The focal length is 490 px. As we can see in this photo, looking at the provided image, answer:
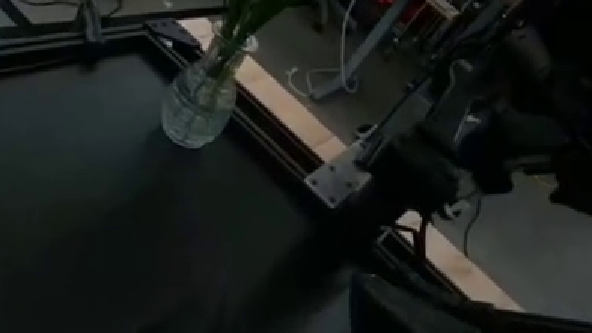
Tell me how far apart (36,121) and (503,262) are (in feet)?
8.07

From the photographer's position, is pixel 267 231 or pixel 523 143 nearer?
pixel 523 143

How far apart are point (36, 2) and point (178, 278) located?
2.05 metres

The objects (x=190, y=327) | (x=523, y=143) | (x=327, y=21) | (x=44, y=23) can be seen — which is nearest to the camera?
(x=190, y=327)

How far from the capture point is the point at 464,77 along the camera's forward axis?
18.97 inches

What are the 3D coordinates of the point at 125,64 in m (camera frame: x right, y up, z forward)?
(-0.210, 0.126, 0.595)

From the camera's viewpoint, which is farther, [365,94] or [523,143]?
[365,94]

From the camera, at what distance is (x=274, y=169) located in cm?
59.7

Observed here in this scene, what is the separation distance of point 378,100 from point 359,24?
0.59 m

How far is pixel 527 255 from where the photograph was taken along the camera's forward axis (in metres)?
2.69

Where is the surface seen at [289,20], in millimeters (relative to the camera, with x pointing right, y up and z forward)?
(-50, 956, 3329)

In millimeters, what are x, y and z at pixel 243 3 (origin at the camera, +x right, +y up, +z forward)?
(-49, 146, 454)

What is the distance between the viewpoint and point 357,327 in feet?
0.32

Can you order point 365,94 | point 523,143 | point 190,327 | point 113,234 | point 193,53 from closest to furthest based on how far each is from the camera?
point 190,327 < point 523,143 < point 113,234 < point 193,53 < point 365,94

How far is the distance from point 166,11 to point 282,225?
2317 millimetres

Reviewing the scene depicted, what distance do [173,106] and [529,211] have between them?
3050mm

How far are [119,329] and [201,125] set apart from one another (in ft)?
0.79

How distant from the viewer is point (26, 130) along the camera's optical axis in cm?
43.8

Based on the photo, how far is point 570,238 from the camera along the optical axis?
3.14 m

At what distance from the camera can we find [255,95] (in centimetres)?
69.4

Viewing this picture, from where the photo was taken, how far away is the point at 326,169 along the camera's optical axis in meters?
0.62

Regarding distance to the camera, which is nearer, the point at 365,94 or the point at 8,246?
the point at 8,246

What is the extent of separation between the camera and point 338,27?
351.7 cm
